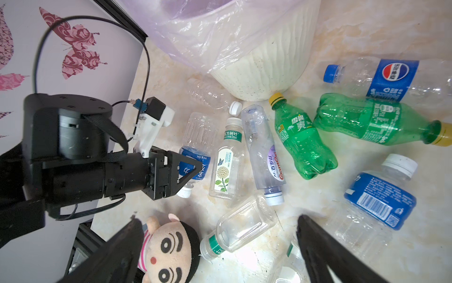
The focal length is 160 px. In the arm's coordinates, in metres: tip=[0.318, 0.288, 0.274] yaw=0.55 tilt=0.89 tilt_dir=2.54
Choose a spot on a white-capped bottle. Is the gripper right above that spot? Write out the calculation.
White-capped bottle: pixel (267, 171)
Where the gripper would land: (274, 201)
Error right in the picture ≈ -0.004 m
Error up in the picture ≈ 0.048 m
Picture right, in the arm's axes = (cos(yaw), sin(yaw)) = (cos(0.55), sin(0.55)) = (0.853, 0.523)
Picture up, in the arm's axes = (-sin(yaw), cos(yaw)) = (-0.523, 0.853)
Move = error right × picture right + error up × picture up = -0.004 × (0.853, 0.523) + 0.048 × (-0.523, 0.853) = (-0.029, 0.039) m
Target = tip + move = (0.318, 0.288) + (-0.029, 0.039) = (0.289, 0.327) m
Distance to move = √((-0.029)² + 0.039²) = 0.049 m
Lined up (within 0.02 m)? 0.049 ≥ 0.02, so no
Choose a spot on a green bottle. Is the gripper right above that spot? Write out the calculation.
Green bottle: pixel (314, 158)
Where the gripper would land: (274, 201)
Error right in the picture ≈ 0.072 m
Error up in the picture ≈ 0.062 m
Picture right, in the arm's axes = (cos(yaw), sin(yaw)) = (cos(0.55), sin(0.55)) = (0.853, 0.523)
Picture up, in the arm's axes = (-sin(yaw), cos(yaw)) = (-0.523, 0.853)
Move = error right × picture right + error up × picture up = 0.072 × (0.853, 0.523) + 0.062 × (-0.523, 0.853) = (0.029, 0.091) m
Target = tip + move = (0.318, 0.288) + (0.029, 0.091) = (0.347, 0.379) m
Distance to move = √(0.029² + 0.091²) = 0.096 m
Lined up (within 0.02 m)? 0.096 ≥ 0.02, so no
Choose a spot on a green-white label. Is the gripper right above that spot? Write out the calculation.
Green-white label: pixel (382, 128)
Where the gripper would land: (274, 201)
Error right in the picture ≈ 0.162 m
Error up in the picture ≈ 0.096 m
Picture right, in the arm's axes = (cos(yaw), sin(yaw)) = (cos(0.55), sin(0.55)) = (0.853, 0.523)
Picture up, in the arm's axes = (-sin(yaw), cos(yaw)) = (-0.523, 0.853)
Move = error right × picture right + error up × picture up = 0.162 × (0.853, 0.523) + 0.096 × (-0.523, 0.853) = (0.088, 0.167) m
Target = tip + move = (0.318, 0.288) + (0.088, 0.167) = (0.406, 0.455) m
Distance to move = √(0.088² + 0.167²) = 0.189 m
Lined up (within 0.02 m)? 0.189 ≥ 0.02, so no
